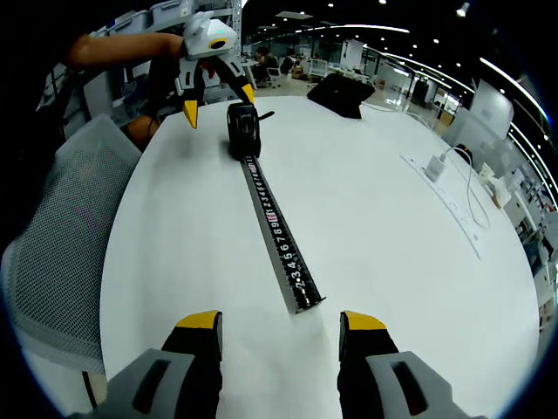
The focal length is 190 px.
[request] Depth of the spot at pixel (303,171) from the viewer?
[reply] 27.3 centimeters
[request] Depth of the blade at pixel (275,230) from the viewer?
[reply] 18.9 centimeters
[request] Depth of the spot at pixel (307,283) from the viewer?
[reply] 15.4 centimeters
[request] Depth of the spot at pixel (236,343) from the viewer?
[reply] 13.1 centimeters
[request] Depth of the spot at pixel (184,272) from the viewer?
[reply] 16.5 centimeters
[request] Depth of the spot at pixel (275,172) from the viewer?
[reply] 26.7 centimeters
